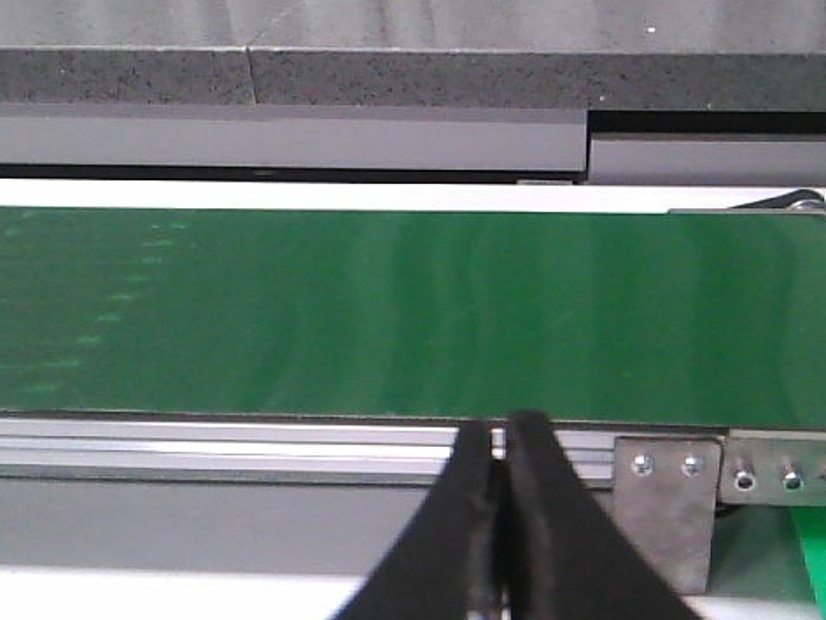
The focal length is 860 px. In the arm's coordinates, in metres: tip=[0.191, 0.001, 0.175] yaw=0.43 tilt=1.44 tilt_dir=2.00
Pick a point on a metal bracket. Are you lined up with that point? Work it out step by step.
Metal bracket: at (664, 505)
Spot straight below the gripper: below the image
Gap right in the image ≈ 0.045 m
Gap up in the image ≈ 0.122 m
Image right, in the arm's axes = (cos(yaw), sin(yaw)) = (cos(0.43), sin(0.43)) = (0.909, 0.417)
Image up, in the arm's axes = (-sin(yaw), cos(yaw)) = (-0.417, 0.909)
Move = gap right × image right + gap up × image up = 0.045 × (0.909, 0.417) + 0.122 × (-0.417, 0.909) = (-0.010, 0.130) m
Goal = tip + move = (0.191, 0.001) + (-0.010, 0.130) = (0.181, 0.131) m
Length of the move = √((-0.010)² + 0.130²) = 0.130 m
Lined up (within 0.02 m)? 0.130 ≥ 0.02, so no
